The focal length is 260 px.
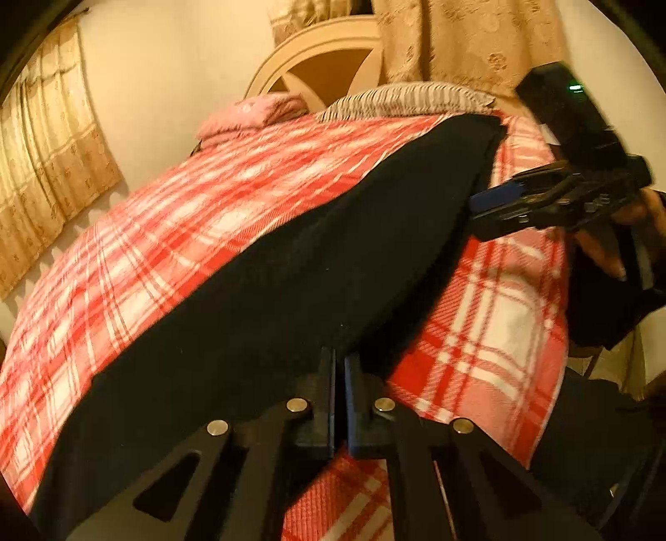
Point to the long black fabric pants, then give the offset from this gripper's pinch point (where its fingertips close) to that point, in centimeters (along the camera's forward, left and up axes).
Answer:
[267,316], offset (2.4, 4.2, 1.6)

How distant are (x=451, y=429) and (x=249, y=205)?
1.165 ft

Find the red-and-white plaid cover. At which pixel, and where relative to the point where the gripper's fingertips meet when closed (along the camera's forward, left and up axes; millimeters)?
(258, 200), offset (216, 112, 161)

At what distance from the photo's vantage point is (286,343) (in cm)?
14.0

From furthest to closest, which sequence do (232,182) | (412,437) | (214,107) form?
(214,107) → (232,182) → (412,437)

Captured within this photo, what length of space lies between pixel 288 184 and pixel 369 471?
0.377 meters

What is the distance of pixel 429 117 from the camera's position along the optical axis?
21.56 inches

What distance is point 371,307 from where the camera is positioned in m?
0.146

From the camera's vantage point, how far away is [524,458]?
9.7cm

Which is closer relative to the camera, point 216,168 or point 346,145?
point 346,145

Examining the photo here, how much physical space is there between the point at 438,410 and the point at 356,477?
59 mm

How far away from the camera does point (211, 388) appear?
0.411ft

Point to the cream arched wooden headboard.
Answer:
(316, 54)

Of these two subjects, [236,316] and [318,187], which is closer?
[236,316]

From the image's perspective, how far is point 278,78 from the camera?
3.808 ft

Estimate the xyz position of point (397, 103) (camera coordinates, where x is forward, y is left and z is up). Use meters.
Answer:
(0.680, -0.206, 0.615)

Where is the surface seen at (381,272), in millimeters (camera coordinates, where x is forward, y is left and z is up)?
(165, -30, 9)

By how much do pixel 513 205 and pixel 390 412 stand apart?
0.484 feet

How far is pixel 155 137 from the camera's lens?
1509mm

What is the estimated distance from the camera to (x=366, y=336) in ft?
0.443
